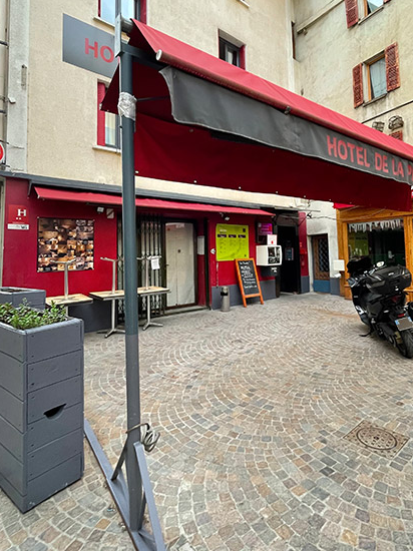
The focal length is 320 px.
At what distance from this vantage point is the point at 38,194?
19.6ft

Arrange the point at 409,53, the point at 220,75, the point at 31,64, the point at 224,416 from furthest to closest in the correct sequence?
the point at 409,53 → the point at 31,64 → the point at 224,416 → the point at 220,75

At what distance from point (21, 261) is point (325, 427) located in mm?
5973

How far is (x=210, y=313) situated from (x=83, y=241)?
386cm

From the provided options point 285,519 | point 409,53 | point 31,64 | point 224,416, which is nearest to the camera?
point 285,519

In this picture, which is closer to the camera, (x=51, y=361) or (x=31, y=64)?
(x=51, y=361)

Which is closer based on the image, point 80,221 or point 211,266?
point 80,221

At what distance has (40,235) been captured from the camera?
6664mm

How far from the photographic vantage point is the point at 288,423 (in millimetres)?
3338

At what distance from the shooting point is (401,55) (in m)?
8.77

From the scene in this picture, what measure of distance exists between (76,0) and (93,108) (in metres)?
2.47

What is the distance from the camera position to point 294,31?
481 inches

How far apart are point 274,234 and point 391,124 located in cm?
501

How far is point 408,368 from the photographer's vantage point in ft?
15.0

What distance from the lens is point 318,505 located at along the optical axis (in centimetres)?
233

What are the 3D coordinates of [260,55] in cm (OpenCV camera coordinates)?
(190, -781, 1023)

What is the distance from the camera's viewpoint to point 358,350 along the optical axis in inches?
214

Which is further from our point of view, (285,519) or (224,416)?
(224,416)

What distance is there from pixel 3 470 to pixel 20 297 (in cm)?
186

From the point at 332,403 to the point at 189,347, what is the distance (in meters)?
2.87

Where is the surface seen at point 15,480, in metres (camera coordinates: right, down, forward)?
(-1.28, 1.35, 2.48)

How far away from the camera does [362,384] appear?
4.14m

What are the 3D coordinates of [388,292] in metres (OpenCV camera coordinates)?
(3.03, 0.24, 5.26)
